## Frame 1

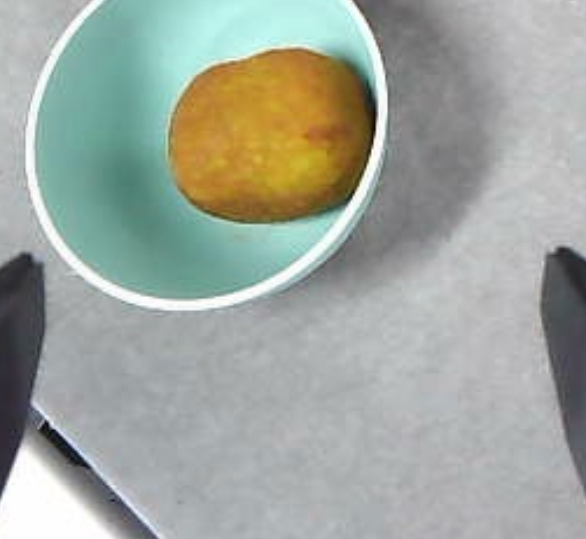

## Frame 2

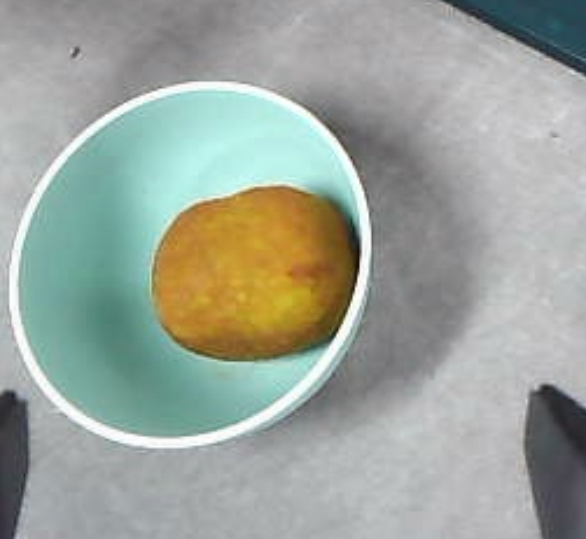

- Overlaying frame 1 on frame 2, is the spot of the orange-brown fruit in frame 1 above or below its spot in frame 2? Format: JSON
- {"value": "above"}
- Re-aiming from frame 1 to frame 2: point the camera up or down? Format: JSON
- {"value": "up"}
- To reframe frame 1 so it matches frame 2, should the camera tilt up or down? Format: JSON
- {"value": "up"}
